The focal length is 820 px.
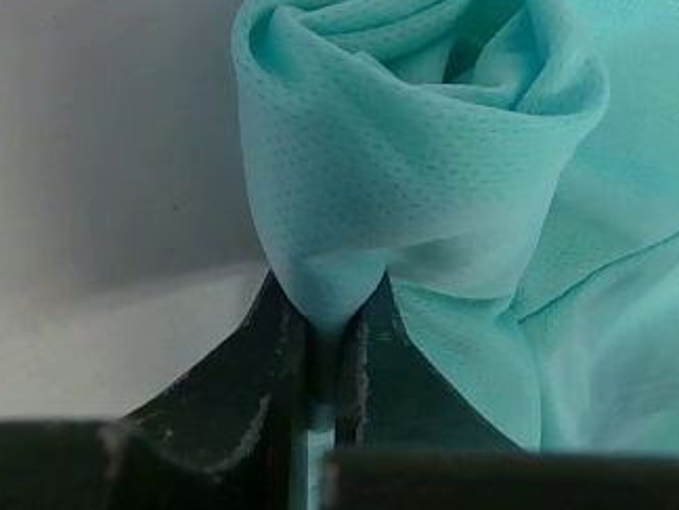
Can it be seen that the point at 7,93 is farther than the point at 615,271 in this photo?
No

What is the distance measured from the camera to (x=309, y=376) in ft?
0.309

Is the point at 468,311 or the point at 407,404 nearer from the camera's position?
the point at 407,404

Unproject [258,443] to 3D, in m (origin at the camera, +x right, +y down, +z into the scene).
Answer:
(-0.007, 0.016, 0.073)

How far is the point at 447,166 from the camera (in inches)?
4.56

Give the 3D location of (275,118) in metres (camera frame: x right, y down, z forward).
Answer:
(-0.009, -0.019, 0.112)

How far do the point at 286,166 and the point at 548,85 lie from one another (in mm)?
44

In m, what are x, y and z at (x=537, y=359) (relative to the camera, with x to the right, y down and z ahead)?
(0.045, 0.024, 0.187)

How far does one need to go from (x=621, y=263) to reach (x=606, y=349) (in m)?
0.032

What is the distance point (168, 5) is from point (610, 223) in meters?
0.108

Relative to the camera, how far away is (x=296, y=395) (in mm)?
90

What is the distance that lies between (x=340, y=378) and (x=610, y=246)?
0.107 metres

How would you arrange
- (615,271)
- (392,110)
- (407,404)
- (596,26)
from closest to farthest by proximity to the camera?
(407,404)
(392,110)
(596,26)
(615,271)

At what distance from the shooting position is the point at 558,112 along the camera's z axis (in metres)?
0.127

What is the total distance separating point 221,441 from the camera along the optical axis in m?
0.074

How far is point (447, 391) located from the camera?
0.090 m

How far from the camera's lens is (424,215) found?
12.0 centimetres

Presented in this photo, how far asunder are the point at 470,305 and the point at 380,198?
0.169 ft

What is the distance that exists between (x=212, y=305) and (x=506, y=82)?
0.221 feet

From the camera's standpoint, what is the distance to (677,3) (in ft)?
0.478

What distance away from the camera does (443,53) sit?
0.430 feet

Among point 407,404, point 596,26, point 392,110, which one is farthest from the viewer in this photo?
point 596,26

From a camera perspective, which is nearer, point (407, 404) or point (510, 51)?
point (407, 404)
